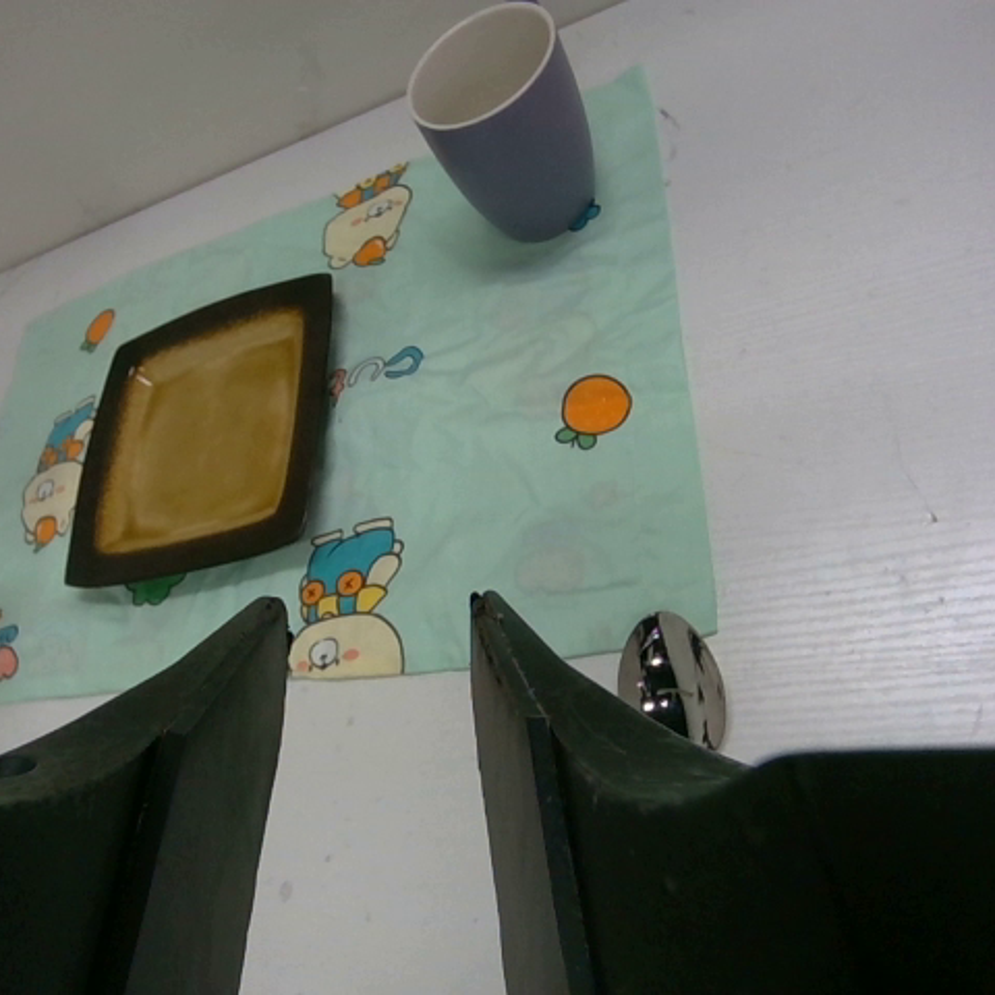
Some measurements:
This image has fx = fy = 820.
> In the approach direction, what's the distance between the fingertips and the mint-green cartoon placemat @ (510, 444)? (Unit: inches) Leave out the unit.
8.4
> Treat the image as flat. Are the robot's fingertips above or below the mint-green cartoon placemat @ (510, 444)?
Below.
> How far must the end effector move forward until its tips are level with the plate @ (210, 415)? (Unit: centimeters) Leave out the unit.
31.6
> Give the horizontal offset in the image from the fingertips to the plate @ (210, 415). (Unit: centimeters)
12.4 to the left
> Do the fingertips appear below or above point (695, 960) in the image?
Above.
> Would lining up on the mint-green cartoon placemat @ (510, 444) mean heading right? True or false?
True.
